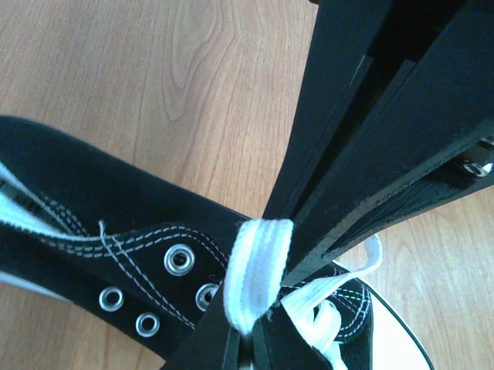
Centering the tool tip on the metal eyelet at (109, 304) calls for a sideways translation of 5.9 centimetres to the left.
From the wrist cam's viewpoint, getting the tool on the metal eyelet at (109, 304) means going down.
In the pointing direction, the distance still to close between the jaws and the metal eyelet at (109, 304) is 2.4 centimetres.
